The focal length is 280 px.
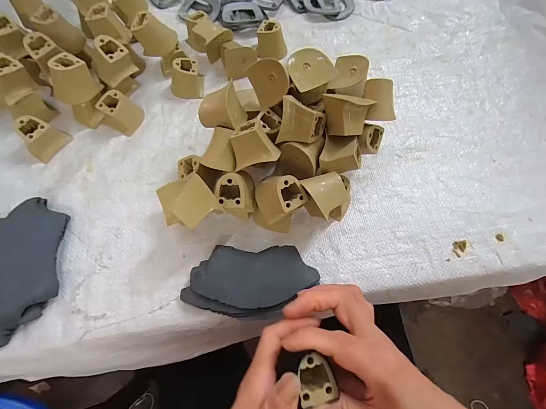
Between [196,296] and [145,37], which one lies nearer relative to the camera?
[196,296]

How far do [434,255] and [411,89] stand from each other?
24.3cm

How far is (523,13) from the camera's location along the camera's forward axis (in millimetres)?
453

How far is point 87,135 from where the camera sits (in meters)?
0.354

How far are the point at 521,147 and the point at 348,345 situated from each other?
0.374m

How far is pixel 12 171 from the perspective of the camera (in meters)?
0.326

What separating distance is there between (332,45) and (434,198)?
27.7cm

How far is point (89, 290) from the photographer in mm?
279

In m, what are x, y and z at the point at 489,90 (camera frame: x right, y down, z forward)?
(0.318, -0.168, 0.407)

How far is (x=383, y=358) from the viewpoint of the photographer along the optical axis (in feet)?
0.591

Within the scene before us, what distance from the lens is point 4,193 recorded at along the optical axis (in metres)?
0.317

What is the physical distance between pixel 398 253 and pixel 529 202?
18.3cm

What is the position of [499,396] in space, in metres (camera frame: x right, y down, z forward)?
(0.727, 0.616, 0.887)

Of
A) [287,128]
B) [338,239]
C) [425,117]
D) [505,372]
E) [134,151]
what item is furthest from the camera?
[505,372]

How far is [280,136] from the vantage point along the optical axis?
0.267 m

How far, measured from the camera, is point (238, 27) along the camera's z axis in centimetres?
42.0

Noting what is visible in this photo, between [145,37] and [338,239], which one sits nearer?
[338,239]

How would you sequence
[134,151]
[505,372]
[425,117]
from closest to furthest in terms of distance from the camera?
1. [134,151]
2. [425,117]
3. [505,372]

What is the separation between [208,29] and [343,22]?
226 mm

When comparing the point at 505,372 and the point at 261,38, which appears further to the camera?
the point at 505,372

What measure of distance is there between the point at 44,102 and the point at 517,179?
60.4cm

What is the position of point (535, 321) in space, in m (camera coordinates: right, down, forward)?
(0.906, 0.403, 0.952)

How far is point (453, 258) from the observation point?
1.014 ft
